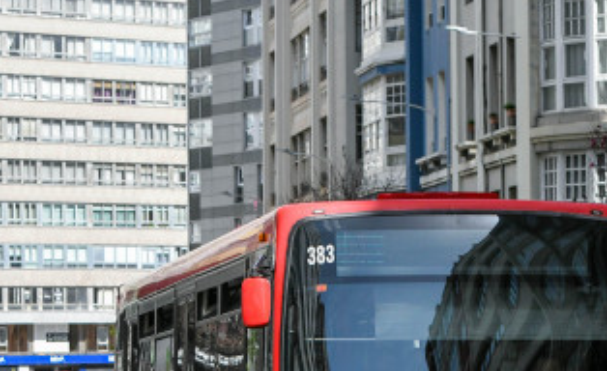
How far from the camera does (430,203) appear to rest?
16201 mm

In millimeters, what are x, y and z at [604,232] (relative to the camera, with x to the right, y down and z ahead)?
(2048, 322, 16100)

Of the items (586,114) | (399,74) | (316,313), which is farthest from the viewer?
(399,74)

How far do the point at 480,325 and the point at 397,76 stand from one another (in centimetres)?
4955

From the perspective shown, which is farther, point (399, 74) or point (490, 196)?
point (399, 74)

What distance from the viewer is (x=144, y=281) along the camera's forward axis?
23495mm

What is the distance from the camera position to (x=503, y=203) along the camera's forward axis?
16264mm

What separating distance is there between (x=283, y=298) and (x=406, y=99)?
47.6 m

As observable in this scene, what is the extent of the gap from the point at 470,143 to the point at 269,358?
40.7 metres

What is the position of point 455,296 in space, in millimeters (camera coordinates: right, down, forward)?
(1008, 738, 15716)

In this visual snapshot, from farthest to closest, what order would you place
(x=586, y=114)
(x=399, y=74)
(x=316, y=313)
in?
(x=399, y=74) → (x=586, y=114) → (x=316, y=313)

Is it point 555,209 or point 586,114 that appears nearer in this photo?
point 555,209

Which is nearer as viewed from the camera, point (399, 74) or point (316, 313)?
point (316, 313)

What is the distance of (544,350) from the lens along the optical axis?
1560 centimetres

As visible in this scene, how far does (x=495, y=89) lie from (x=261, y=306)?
40059mm

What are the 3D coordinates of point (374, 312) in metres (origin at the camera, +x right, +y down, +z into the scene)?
(0.47, 0.84, 15.65)

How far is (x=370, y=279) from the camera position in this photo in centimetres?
1577

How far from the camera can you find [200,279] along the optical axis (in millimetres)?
19193

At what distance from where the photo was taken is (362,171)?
6481 cm

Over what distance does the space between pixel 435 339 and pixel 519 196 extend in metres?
36.1

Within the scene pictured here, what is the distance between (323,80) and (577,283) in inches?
2435

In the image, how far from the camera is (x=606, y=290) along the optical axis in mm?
15898

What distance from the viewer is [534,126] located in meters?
51.8
